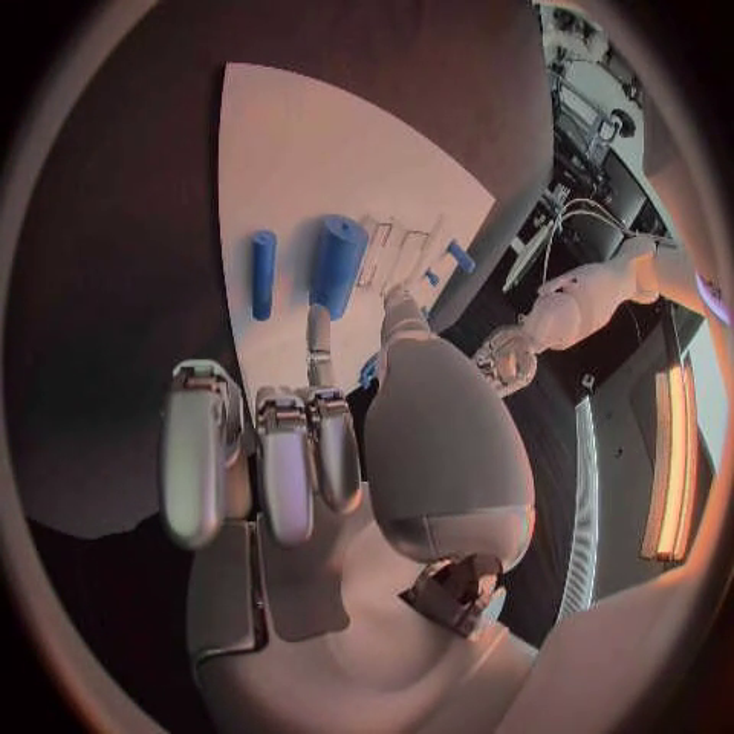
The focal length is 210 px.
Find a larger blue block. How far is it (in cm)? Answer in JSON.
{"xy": [343, 243], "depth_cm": 11.8}
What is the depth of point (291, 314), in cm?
17.2
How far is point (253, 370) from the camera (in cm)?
18.4
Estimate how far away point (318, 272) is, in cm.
13.9
